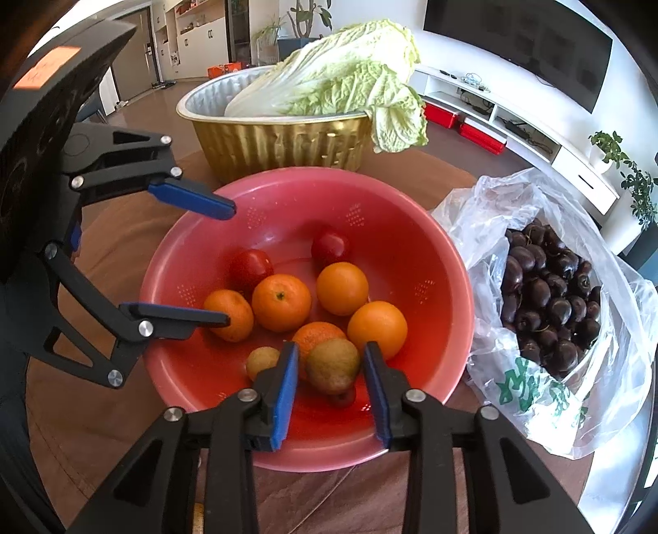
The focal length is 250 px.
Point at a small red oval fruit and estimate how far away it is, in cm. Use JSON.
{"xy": [250, 268], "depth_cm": 16.9}
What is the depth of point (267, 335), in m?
0.168
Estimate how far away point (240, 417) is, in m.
0.065
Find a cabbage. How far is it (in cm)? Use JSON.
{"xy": [337, 71], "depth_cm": 14.5}
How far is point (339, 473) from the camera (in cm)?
12.4
